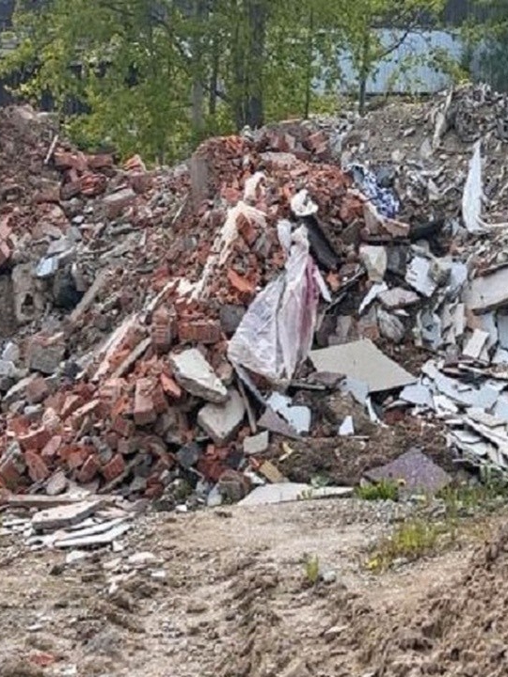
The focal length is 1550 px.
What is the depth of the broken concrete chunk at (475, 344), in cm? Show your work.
Edges: (480, 329), (470, 358)
Actual size ≈ 21.3 cm
Size in the image = √((480 - 470)² + (358 - 329)²) = 31 px
Depth = focal length · actual size / size in the image = 1550 · 21.3 / 31 = 1065.0 cm
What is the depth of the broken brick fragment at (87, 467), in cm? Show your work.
Edges: (97, 456), (78, 482)
Actual size ≈ 19.8 cm
Size in the image = √((97 - 78)² + (482 - 456)²) = 32 px
Depth = focal length · actual size / size in the image = 1550 · 19.8 / 32 = 959.1 cm
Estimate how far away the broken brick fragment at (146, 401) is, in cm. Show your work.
Edges: (142, 378), (145, 425)
Actual size ≈ 28.9 cm
Size in the image = √((145 - 142)² + (425 - 378)²) = 47 px
Depth = focal length · actual size / size in the image = 1550 · 28.9 / 47 = 953.1 cm
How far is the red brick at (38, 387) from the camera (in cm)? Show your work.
Edges: (37, 376), (37, 402)
Actual size ≈ 19.1 cm
Size in the image = 402 - 376 = 26 px
Depth = focal length · actual size / size in the image = 1550 · 19.1 / 26 = 1138.7 cm
